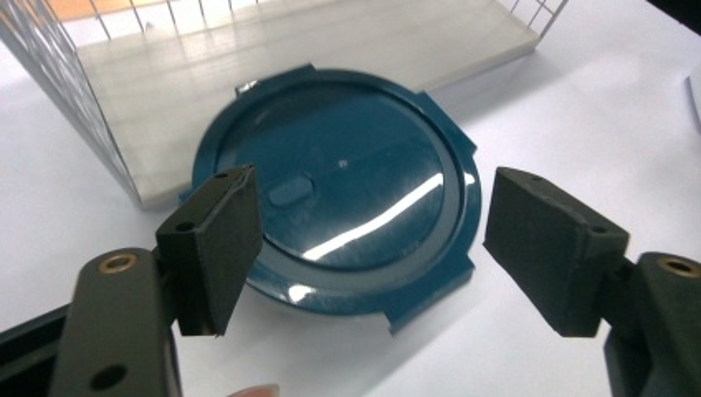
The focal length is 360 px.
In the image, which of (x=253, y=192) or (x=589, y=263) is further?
(x=253, y=192)

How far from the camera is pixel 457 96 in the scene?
0.32 metres

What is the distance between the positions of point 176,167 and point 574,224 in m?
0.23

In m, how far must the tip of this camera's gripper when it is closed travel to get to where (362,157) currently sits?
0.08

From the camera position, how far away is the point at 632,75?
1.243 feet

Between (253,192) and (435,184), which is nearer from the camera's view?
(253,192)

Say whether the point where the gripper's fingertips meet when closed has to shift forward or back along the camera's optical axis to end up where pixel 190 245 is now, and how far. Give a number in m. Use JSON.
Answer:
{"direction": "back", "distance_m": 0.035}

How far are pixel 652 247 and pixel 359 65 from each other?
0.27m

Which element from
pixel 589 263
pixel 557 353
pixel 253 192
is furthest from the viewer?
pixel 557 353

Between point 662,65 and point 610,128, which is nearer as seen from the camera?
point 610,128

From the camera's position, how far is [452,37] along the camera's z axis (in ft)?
1.12

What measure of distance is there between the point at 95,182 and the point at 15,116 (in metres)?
0.08

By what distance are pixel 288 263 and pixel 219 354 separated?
0.08m

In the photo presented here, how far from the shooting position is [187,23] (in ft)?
0.99

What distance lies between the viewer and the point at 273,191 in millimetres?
173

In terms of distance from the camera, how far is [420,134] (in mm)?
202

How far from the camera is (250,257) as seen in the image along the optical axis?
0.330 ft

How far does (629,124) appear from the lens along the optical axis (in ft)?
1.11

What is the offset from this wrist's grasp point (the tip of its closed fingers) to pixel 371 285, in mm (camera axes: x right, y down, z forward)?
(4, 43, 51)

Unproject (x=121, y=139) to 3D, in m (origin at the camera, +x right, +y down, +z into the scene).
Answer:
(-0.153, -0.039, 0.238)

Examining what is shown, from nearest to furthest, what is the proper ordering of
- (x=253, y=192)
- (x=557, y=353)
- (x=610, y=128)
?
(x=253, y=192) < (x=557, y=353) < (x=610, y=128)

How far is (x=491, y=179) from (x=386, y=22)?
0.18m

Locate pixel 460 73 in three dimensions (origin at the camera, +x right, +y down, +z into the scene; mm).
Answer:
(99, -113, 323)

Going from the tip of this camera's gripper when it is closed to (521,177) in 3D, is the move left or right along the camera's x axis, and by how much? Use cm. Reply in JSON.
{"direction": "right", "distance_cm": 4.3}

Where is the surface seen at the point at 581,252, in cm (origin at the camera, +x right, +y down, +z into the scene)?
(4.9, 1.1, 7.5)

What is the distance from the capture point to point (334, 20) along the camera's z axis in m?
0.33

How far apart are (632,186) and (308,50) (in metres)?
0.30
